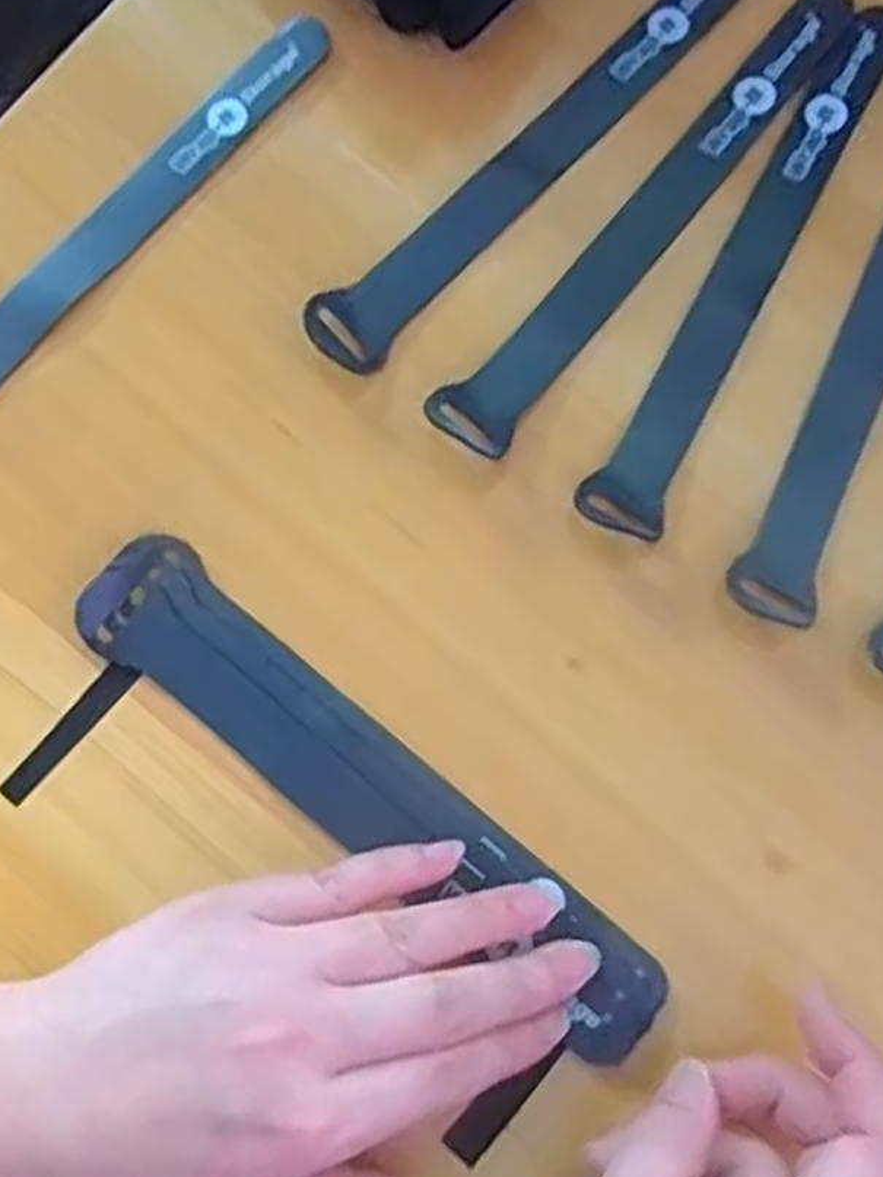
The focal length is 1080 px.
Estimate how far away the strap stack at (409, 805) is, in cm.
31.2
